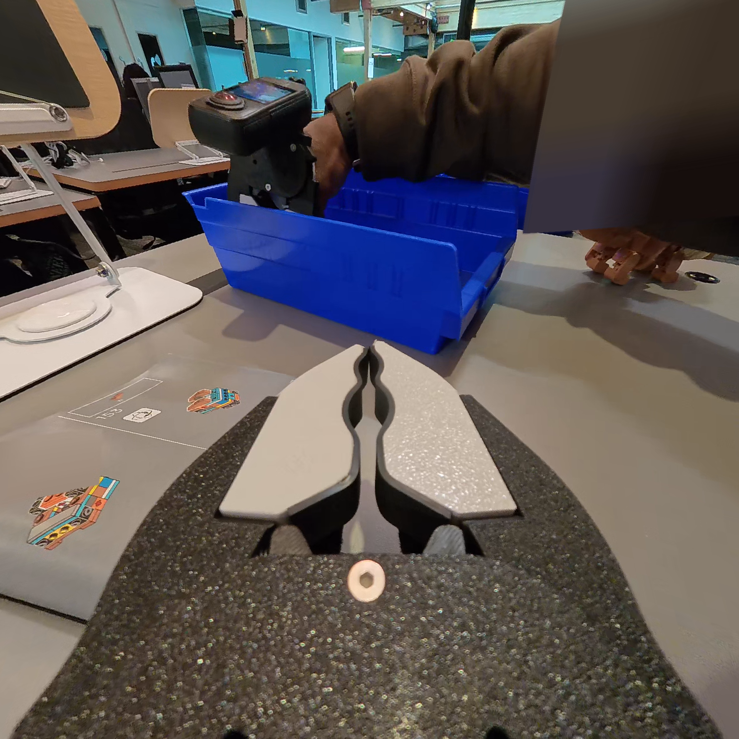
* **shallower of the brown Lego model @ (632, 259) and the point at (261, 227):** point at (261, 227)
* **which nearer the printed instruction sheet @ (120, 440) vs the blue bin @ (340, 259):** printed instruction sheet
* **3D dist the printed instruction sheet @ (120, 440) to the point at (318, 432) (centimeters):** 16
